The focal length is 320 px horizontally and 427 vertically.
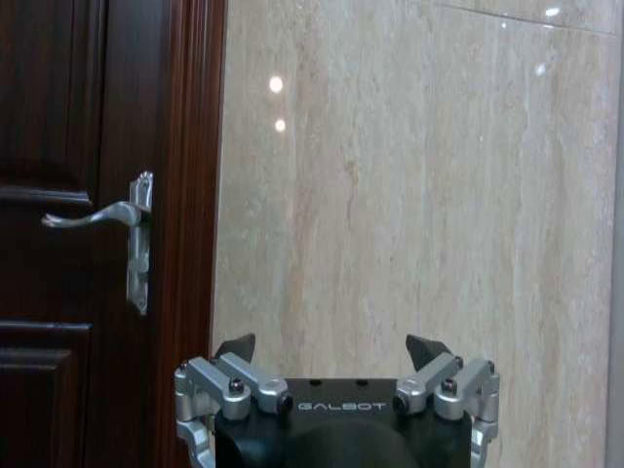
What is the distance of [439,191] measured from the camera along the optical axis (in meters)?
0.382

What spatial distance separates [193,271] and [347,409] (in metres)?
0.258

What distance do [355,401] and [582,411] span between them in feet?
1.409

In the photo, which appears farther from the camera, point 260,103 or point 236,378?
point 260,103

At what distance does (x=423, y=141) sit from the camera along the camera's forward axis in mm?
380

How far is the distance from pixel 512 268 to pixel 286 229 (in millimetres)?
281

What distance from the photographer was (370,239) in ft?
1.237

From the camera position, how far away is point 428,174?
381 mm

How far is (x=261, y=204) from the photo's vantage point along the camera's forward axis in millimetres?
368

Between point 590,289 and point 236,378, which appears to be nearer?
point 236,378

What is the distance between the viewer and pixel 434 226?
0.382 metres

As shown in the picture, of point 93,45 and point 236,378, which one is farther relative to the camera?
point 93,45

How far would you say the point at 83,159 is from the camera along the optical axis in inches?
17.47

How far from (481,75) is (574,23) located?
0.426 ft

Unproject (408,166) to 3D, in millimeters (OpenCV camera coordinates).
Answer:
(112, -66, 379)

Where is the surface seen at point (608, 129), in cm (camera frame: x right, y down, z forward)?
(37.0, -10.3, 39.3)

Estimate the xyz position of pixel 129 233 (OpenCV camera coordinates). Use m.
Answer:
(-0.260, -0.006, 0.440)

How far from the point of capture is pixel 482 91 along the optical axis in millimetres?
384

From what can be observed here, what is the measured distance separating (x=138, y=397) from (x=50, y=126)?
31.3 cm

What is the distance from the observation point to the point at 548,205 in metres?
0.390

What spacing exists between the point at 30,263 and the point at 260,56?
397mm
